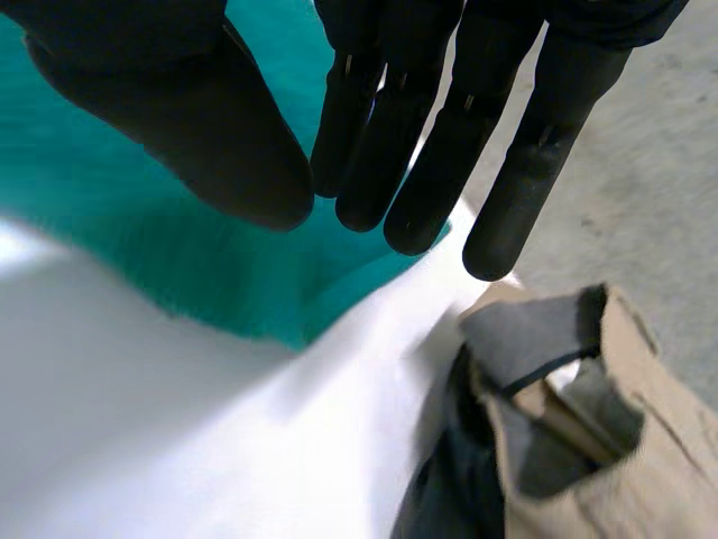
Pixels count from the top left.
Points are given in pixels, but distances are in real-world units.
* **point (209, 423) ↔ point (163, 268) distance:** 2.6 inches
* **distance camera to point (209, 423):** 6.5 inches
* **point (164, 248) → point (411, 279) length:** 7.8 inches
* **depth of point (364, 93):** 5.2 inches
* **camera range to point (411, 279):** 13.5 inches
* **camera depth of point (163, 268):** 7.3 inches
